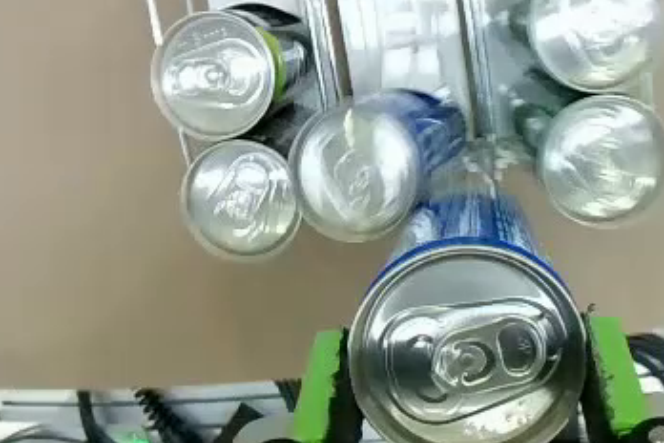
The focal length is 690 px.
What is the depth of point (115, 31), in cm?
38.2
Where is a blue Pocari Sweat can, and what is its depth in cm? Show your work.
Pixel: (468, 331)
Opposite edges: (357, 397), (559, 279)
Apparent size = √((559 − 357)² + (397 − 279)²) = 234 px
Actual size ≈ 4.6 cm
Depth = focal length × actual size / apparent size = 690 × 4.6 / 234 = 13.6 cm
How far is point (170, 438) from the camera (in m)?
0.601
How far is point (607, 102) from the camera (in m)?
0.248
